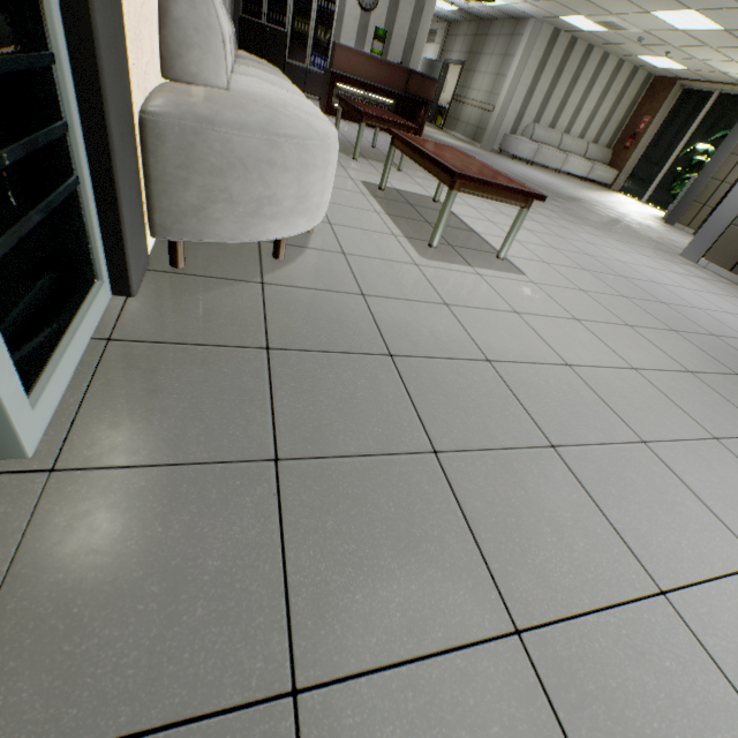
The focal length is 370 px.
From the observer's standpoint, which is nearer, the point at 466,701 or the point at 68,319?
the point at 466,701

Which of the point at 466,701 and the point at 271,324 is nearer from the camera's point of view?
the point at 466,701

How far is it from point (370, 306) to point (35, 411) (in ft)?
4.33

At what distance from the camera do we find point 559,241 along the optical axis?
13.8 ft

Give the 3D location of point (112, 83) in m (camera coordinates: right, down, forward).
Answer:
(-0.73, -0.81, 1.05)

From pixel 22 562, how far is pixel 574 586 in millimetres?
1232

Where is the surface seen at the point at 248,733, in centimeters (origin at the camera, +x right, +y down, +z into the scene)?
(-20, 60, 60)

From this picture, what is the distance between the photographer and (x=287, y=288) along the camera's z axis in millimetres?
1753

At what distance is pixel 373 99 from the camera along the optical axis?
7.75 meters

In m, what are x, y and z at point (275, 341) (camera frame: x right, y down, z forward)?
(-0.36, -0.10, 1.42)

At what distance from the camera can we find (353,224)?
275cm

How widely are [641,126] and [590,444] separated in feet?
52.9

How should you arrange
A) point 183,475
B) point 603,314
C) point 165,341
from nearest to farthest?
point 183,475 → point 165,341 → point 603,314

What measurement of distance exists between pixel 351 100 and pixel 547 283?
4.27m

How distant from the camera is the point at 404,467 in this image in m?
1.11

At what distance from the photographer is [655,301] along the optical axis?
3.30 metres

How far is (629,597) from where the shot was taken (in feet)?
3.19

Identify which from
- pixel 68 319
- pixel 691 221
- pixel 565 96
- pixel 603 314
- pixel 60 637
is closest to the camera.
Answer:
pixel 60 637

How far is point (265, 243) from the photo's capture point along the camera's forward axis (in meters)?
2.08

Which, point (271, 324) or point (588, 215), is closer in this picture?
point (271, 324)

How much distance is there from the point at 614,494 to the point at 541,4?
41.4 ft

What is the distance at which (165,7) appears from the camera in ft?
4.96

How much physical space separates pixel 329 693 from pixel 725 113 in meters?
16.1
